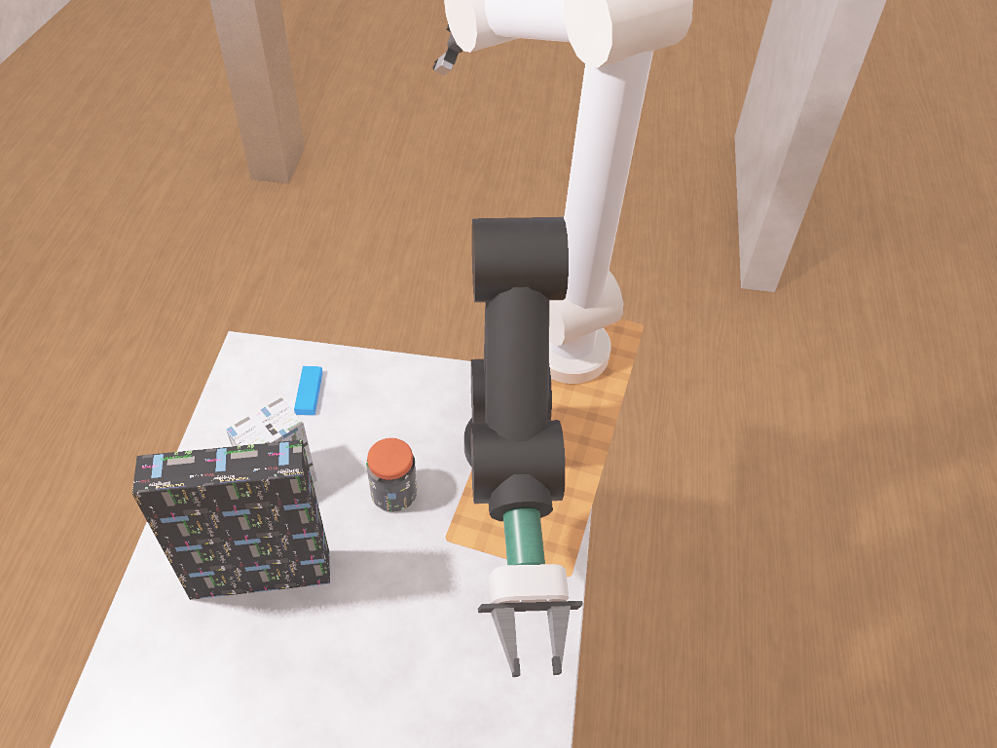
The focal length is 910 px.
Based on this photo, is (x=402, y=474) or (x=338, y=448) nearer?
(x=402, y=474)

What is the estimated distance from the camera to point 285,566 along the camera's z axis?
1.288 m

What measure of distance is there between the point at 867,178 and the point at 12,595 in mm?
3090

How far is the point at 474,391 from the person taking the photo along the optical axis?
1.335 meters

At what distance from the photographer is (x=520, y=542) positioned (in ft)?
3.705

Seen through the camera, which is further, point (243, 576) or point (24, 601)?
point (24, 601)

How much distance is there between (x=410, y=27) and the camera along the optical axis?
155.03 inches

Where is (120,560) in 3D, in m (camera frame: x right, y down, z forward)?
(-0.970, 0.478, 2.341)

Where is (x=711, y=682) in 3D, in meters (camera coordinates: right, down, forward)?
(0.510, 0.739, 2.189)

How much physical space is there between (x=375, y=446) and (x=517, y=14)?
65.2 centimetres

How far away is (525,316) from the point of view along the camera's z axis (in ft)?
3.748

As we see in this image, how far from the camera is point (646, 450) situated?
2.601 metres

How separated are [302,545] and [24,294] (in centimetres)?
212.3

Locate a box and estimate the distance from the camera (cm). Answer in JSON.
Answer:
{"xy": [235, 517], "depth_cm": 117.0}

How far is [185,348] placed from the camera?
278.6 centimetres

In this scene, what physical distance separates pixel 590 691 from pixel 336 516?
1030 millimetres

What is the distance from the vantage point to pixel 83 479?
2.487 meters

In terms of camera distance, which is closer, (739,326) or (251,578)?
(251,578)
